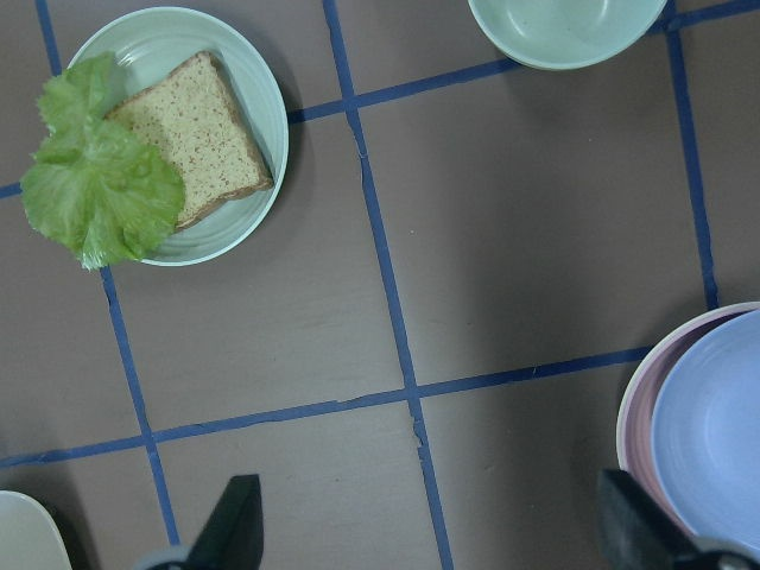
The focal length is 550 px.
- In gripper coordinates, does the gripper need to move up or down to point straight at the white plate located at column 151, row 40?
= up
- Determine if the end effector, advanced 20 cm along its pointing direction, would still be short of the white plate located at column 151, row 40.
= Yes
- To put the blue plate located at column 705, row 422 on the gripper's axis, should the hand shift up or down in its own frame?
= down
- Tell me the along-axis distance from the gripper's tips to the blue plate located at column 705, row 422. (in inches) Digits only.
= 10.3
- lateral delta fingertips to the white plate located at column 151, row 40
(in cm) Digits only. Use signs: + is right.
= -20.3
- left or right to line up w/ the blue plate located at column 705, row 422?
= right
